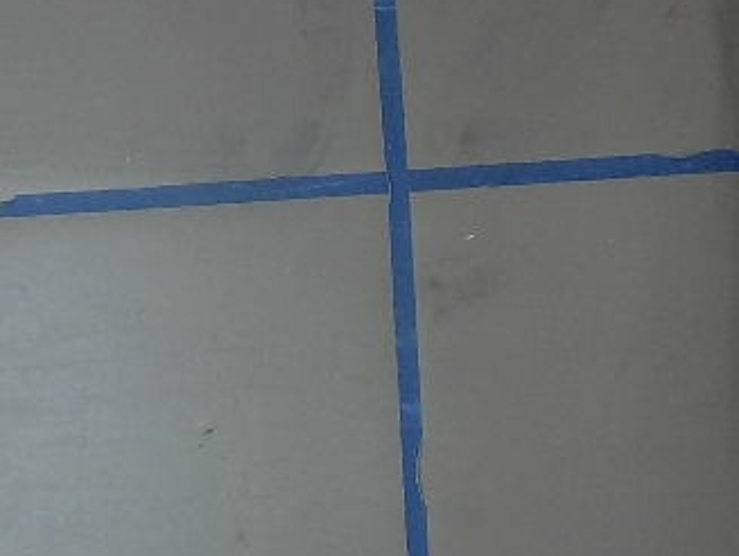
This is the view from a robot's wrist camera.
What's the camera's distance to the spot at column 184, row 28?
Looks like 46.4 centimeters.
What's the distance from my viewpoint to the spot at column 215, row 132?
The spot at column 215, row 132 sits about 47.0 centimeters away.
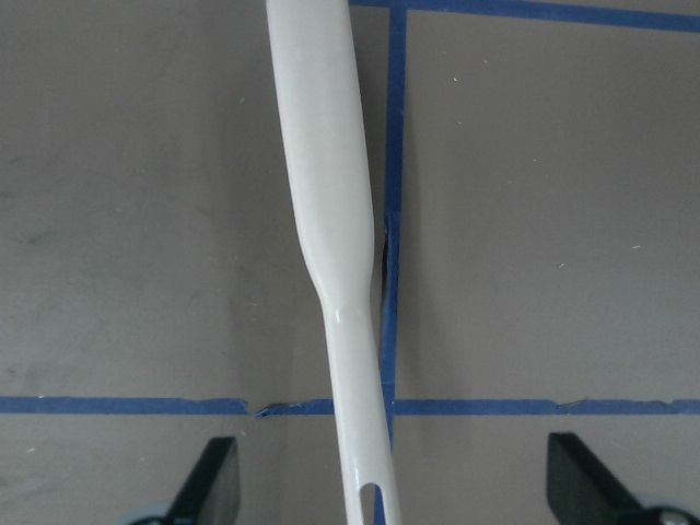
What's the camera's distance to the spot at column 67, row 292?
Looks like 28.9 centimeters.
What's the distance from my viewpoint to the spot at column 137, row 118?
The spot at column 137, row 118 sits about 28.3 centimeters away.
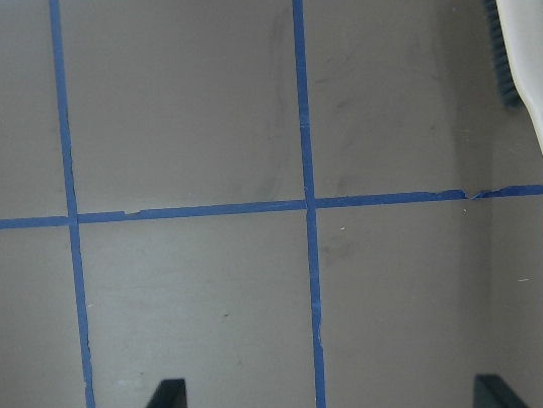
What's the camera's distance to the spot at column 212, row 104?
Looks like 47.7 centimeters.
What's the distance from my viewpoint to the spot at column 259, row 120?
The spot at column 259, row 120 sits about 47.3 centimeters away.
